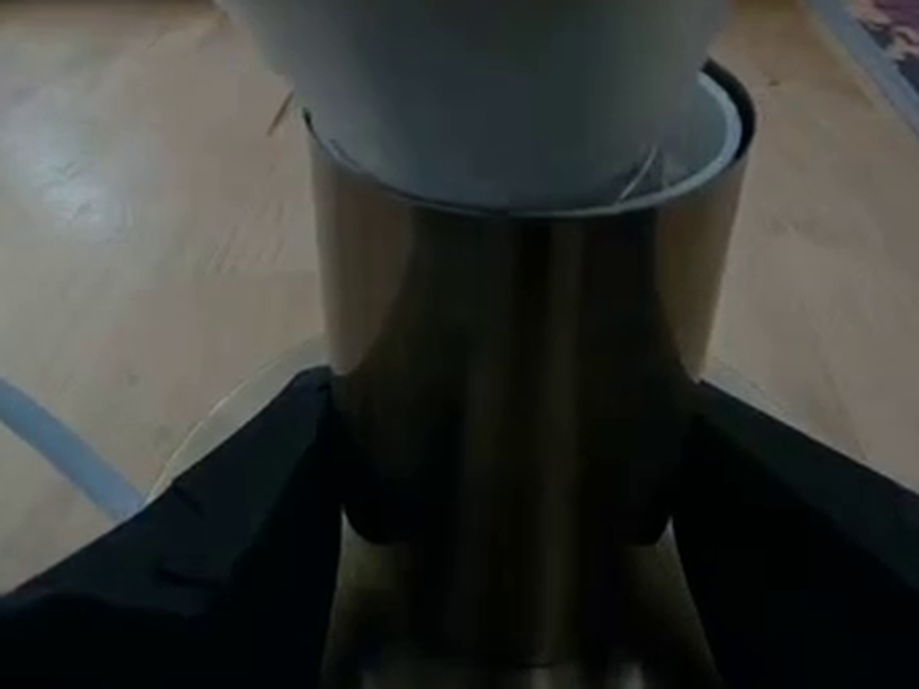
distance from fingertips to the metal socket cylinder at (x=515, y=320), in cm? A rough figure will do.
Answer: 4 centimetres.
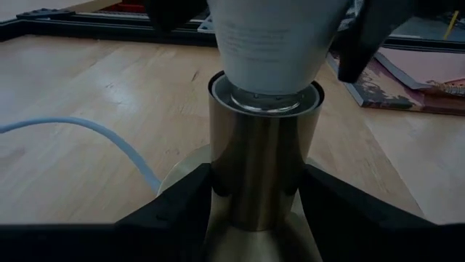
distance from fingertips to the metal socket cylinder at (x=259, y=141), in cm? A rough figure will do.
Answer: 4 centimetres.
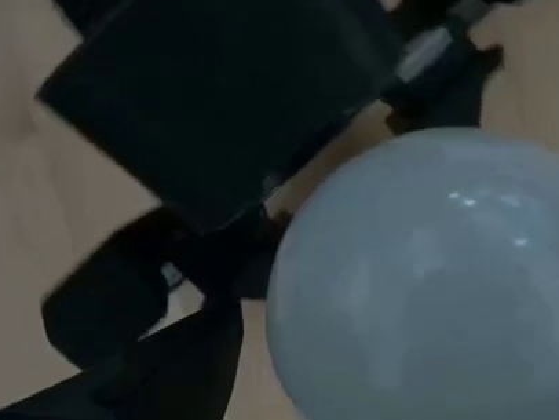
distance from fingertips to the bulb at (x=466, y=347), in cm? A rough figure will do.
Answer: 4 centimetres.
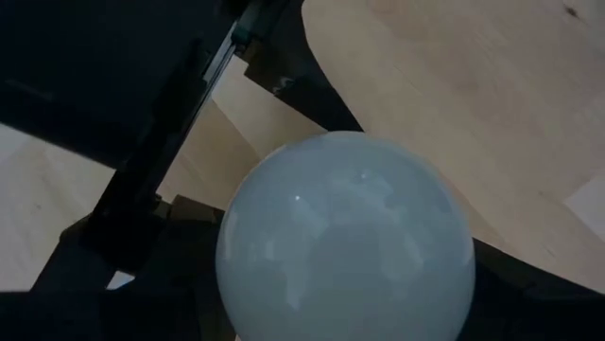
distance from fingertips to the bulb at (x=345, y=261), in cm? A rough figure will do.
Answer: 5 centimetres.
